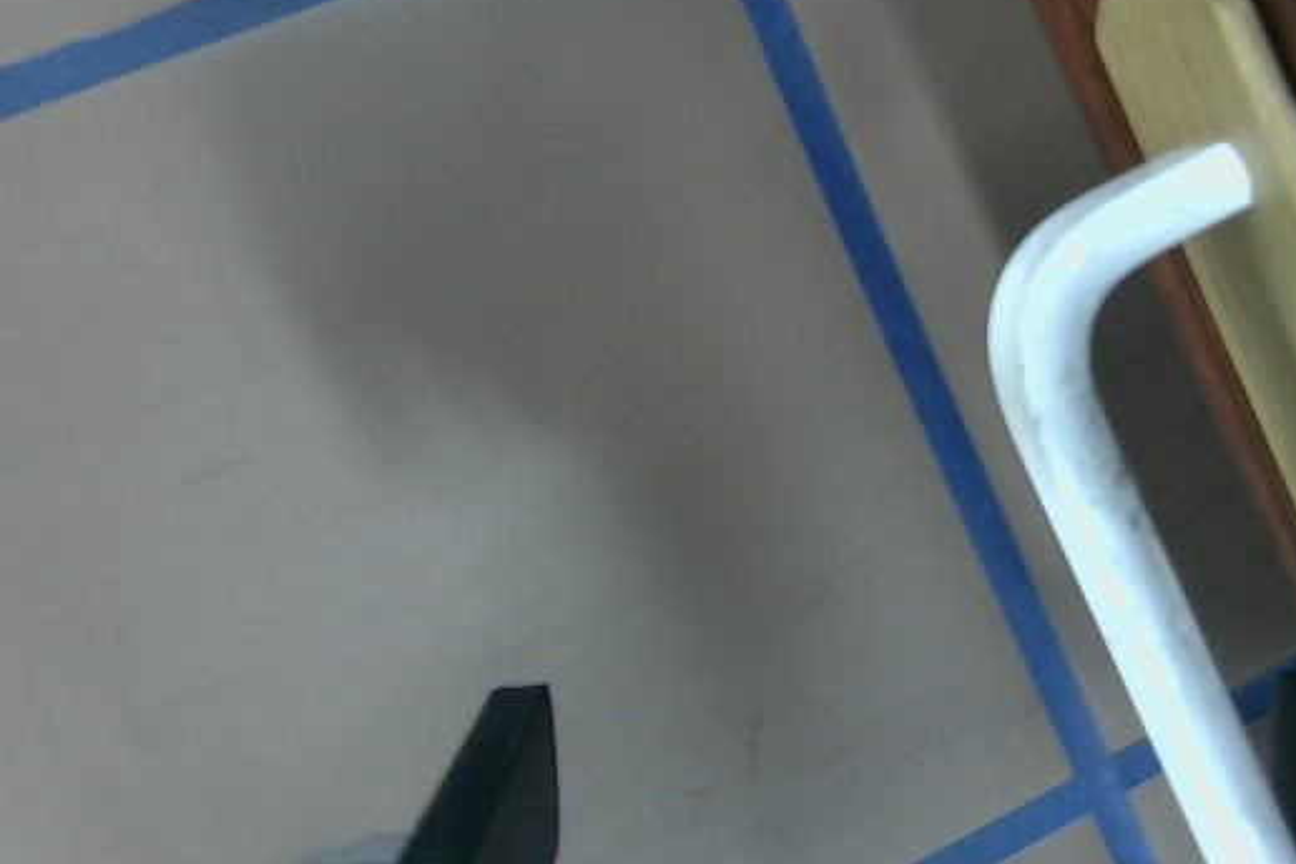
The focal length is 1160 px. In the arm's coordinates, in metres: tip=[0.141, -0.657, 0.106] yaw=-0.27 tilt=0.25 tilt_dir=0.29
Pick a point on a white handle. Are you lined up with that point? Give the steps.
White handle: pixel (1081, 435)
Spot straight below the gripper: (771, 553)
Error right in the picture ≈ 0.013 m
Error up in the picture ≈ 0.040 m
Picture right, in the arm's axes = (cos(yaw), sin(yaw)) = (cos(-0.27), sin(-0.27)) = (0.964, -0.267)
Picture up, in the arm's axes = (-sin(yaw), cos(yaw)) = (0.267, 0.964)
Move = error right × picture right + error up × picture up = 0.013 × (0.964, -0.267) + 0.040 × (0.267, 0.964) = (0.023, 0.035) m
New position = tip + move = (0.141, -0.657) + (0.023, 0.035) = (0.164, -0.622) m
Distance to move = √(0.023² + 0.035²) = 0.042 m
Lined up (within 0.02 m)? 0.042 ≥ 0.02, so no
